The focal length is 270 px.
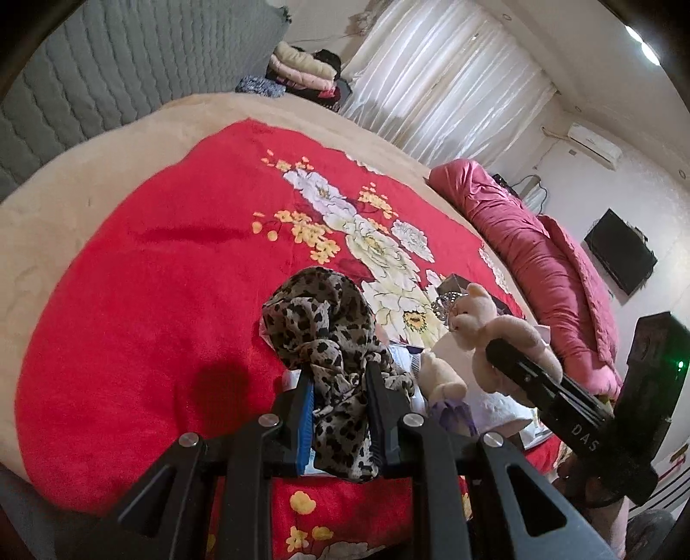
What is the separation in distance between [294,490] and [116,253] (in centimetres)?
23.2

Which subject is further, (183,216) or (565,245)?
(565,245)

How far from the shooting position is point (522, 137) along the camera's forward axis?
2323 mm

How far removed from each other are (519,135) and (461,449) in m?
3.823

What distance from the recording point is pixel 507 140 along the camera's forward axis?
2.400 m

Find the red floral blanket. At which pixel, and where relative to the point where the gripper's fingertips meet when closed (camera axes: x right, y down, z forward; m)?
(130, 302), offset (-0.157, -0.034, 0.020)

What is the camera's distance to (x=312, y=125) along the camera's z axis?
82.8cm

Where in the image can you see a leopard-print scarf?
(321,319)

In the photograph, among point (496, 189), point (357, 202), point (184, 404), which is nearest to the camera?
point (184, 404)

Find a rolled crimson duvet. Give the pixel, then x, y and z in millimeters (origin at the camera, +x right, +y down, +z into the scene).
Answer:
(539, 259), at (784, -168, 831)

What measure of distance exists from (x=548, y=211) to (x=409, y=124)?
193.8 centimetres

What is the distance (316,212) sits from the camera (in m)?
0.394

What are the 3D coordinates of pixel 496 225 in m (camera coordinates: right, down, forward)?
(0.696, -0.343, 1.018)

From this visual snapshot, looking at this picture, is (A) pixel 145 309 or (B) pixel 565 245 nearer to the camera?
(A) pixel 145 309

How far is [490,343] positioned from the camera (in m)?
0.161

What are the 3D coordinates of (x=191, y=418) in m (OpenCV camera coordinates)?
(-0.095, 0.074, 0.136)

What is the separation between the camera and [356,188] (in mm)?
549

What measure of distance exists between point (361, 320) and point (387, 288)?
0.737ft

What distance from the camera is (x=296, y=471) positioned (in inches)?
2.53

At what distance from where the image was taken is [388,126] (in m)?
2.385
